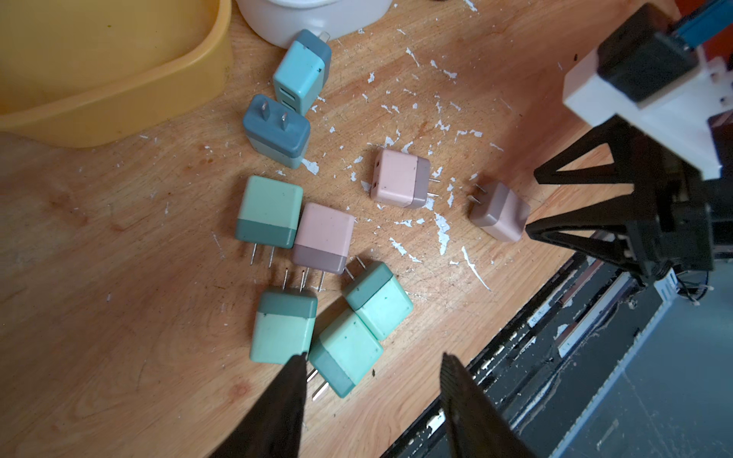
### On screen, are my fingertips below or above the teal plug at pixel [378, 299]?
In the photo, the fingertips are below the teal plug at pixel [378, 299].

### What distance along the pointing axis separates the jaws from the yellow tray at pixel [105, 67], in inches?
5.9 inches from the fingertips.

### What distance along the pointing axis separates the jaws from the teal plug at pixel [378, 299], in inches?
3.6 inches from the fingertips.

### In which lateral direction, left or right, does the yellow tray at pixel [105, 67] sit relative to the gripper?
Confirmed: left.

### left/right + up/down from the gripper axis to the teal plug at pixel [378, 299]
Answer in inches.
Move 0.2 inches right and 2.1 inches down.

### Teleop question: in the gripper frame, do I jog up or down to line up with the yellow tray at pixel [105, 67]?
Go up.

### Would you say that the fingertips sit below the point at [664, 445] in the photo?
No.

